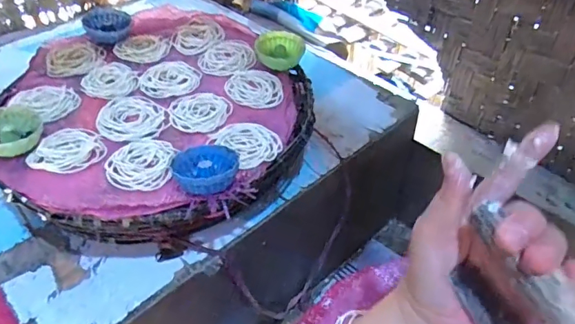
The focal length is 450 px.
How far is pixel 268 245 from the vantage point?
507 mm

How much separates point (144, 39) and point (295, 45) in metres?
0.200

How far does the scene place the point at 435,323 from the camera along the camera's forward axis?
281mm

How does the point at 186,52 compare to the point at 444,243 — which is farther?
the point at 186,52

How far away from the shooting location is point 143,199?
39.8 centimetres

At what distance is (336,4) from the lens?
3.653 ft

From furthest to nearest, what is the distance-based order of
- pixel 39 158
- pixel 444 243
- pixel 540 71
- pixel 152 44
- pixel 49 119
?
1. pixel 540 71
2. pixel 152 44
3. pixel 49 119
4. pixel 39 158
5. pixel 444 243

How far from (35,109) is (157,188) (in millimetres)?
185

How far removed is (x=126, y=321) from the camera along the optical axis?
401 mm

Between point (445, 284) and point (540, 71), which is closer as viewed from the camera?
point (445, 284)

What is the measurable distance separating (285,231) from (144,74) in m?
0.253

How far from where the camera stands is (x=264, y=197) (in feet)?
1.656

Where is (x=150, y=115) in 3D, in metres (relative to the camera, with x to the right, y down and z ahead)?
(-0.148, -0.050, 0.491)

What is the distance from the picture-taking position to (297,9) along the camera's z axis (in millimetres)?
1072

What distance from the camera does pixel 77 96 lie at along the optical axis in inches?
20.34

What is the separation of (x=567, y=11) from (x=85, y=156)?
61.4 cm

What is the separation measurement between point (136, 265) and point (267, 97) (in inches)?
9.01

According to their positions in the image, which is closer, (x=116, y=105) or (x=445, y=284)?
(x=445, y=284)

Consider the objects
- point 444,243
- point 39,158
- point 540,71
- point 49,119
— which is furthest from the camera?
point 540,71

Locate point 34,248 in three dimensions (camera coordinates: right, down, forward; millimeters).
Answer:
(-255, 87, 456)

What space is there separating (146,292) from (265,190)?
0.537 ft

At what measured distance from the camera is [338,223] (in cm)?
60.5

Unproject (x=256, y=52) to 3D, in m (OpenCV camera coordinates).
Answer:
(-0.039, -0.137, 0.564)
